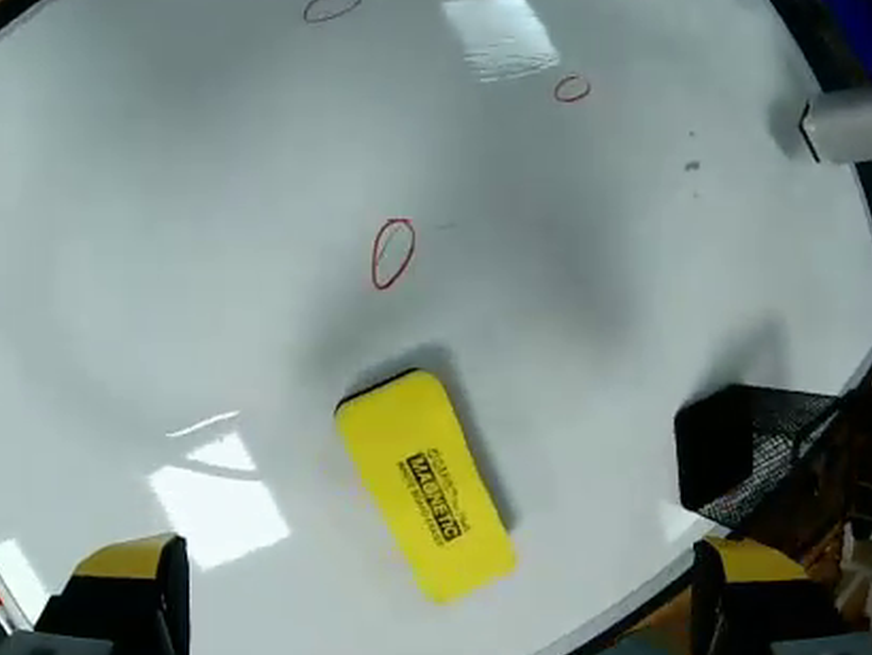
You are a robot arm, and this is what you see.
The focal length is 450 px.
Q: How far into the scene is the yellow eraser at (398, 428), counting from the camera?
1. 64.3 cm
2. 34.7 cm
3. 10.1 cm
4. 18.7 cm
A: 4
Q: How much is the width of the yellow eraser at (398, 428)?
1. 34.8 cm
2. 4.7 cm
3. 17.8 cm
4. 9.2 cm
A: 2
